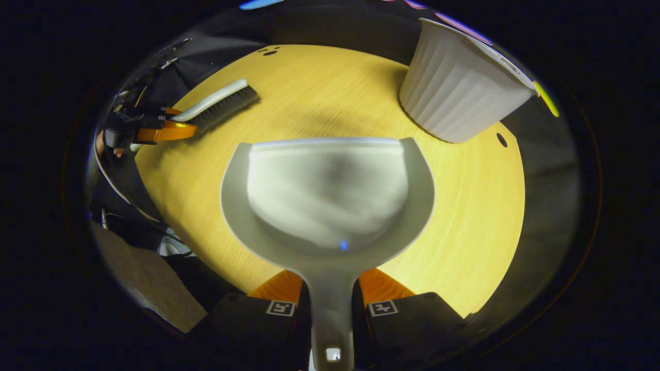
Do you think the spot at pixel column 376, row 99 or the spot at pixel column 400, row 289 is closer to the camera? spot at pixel column 400, row 289
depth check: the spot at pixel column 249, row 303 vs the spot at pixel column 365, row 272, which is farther spot at pixel column 365, row 272
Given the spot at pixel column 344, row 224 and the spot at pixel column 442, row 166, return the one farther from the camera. spot at pixel column 442, row 166
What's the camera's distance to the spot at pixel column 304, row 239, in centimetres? 15.2
